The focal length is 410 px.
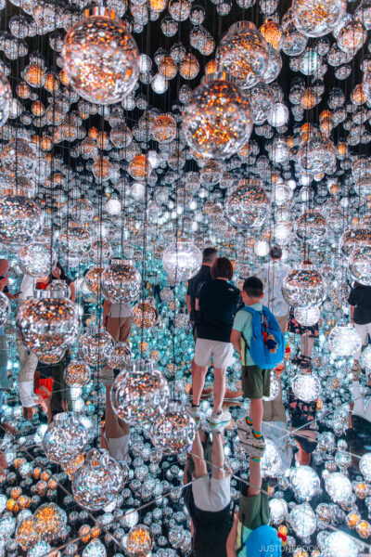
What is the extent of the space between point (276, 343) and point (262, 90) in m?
1.79

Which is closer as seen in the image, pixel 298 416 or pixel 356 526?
pixel 356 526

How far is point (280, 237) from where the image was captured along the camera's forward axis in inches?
206

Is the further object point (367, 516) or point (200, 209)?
point (200, 209)

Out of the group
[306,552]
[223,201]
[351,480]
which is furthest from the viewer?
[223,201]

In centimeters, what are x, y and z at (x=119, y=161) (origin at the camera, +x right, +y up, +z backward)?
(-127, 224, -789)

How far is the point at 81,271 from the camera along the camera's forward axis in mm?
9078

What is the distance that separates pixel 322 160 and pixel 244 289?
1.17m

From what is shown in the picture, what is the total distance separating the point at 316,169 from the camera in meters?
2.68

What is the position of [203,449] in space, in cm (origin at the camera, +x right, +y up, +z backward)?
(14, -131, -313)

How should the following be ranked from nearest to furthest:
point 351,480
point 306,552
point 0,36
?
1. point 306,552
2. point 351,480
3. point 0,36

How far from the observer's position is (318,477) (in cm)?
273

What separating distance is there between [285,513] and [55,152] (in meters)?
7.43

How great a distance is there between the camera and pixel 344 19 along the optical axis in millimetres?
3016

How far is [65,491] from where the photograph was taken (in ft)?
8.34

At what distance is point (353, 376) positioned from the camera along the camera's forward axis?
16.7 feet

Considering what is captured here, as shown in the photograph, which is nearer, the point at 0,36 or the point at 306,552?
the point at 306,552

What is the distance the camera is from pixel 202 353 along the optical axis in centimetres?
363

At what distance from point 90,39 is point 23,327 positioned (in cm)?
97

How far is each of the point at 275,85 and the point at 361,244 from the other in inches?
76.6

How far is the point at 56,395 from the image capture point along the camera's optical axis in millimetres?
4504

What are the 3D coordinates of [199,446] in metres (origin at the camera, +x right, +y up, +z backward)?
(0.11, -1.30, -3.20)

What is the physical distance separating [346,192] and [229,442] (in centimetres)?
713
